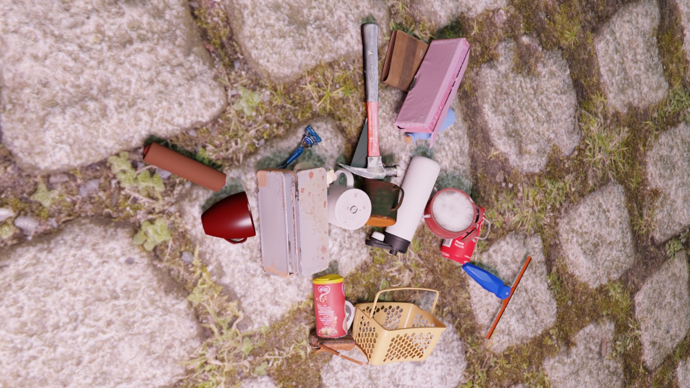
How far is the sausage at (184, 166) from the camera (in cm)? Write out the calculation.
Edges: (143, 149), (225, 184)
Real span ≈ 16.1 cm
Span in the image = √((225 - 143)² + (184 - 149)²) = 89 px
Focal length ≈ 490 px
Distance from the camera = focal length × real span / span in the image = 490 × 16.1 / 89 = 88.6 cm
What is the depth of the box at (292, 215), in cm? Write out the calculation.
Edges: (297, 166), (302, 275)
Real span ≈ 21.5 cm
Span in the image = √((302 - 297)² + (275 - 166)²) = 109 px
Distance from the camera = focal length × real span / span in the image = 490 × 21.5 / 109 = 96.7 cm
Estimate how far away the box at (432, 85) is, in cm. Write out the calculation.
Edges: (454, 38), (414, 133)
Real span ≈ 22.8 cm
Span in the image = √((454 - 414)² + (133 - 38)²) = 103 px
Distance from the camera = focal length × real span / span in the image = 490 × 22.8 / 103 = 108.5 cm
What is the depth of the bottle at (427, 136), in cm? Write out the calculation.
Edges: (407, 142), (454, 114)
Real span ≈ 12.7 cm
Span in the image = √((454 - 407)² + (142 - 114)²) = 55 px
Distance from the camera = focal length × real span / span in the image = 490 × 12.7 / 55 = 113.1 cm
